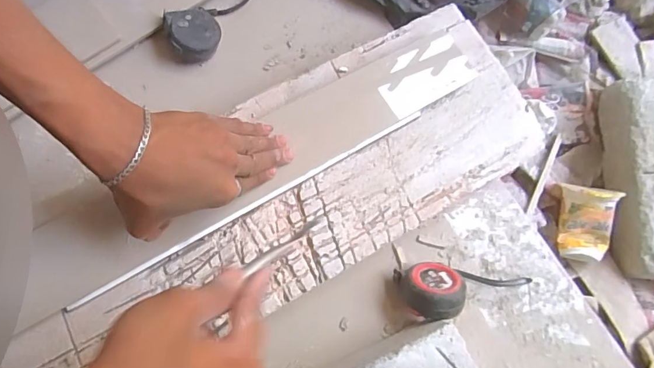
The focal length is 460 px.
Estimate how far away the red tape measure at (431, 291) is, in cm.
48.6
